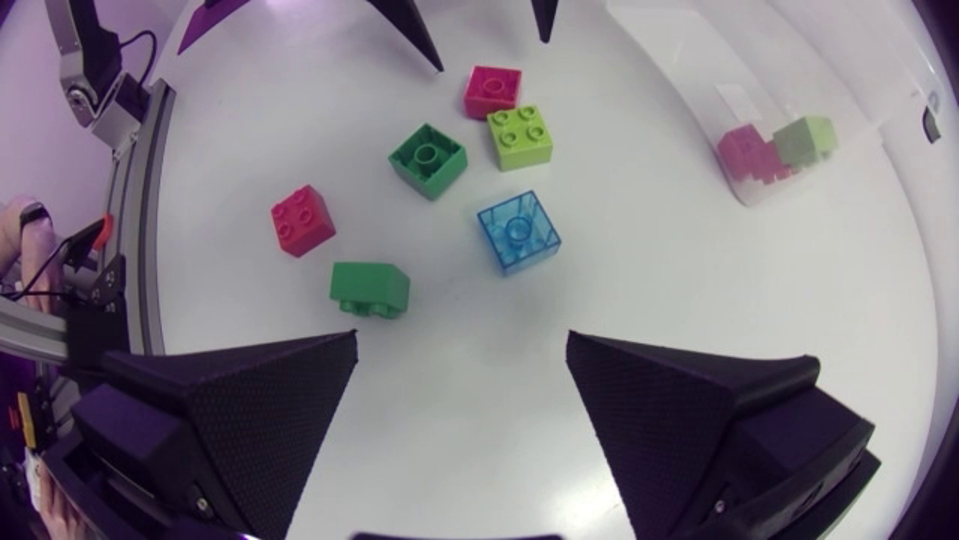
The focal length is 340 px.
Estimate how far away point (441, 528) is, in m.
0.143
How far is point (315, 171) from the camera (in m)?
0.218
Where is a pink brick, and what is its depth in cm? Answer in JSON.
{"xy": [490, 96], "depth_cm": 19.9}
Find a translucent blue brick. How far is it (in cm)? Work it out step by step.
Location: (520, 233)
Edges: (492, 244), (548, 219)
Size in the image = sqrt((548 - 492)^2 + (244 - 219)^2) = 61 px
Real size: about 3.1 cm
Distance = focal length * real size / size in the image = 340 * 3.1 / 61 = 17.3 cm
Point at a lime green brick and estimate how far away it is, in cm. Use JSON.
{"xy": [517, 128], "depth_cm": 18.7}
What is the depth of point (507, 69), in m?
0.200
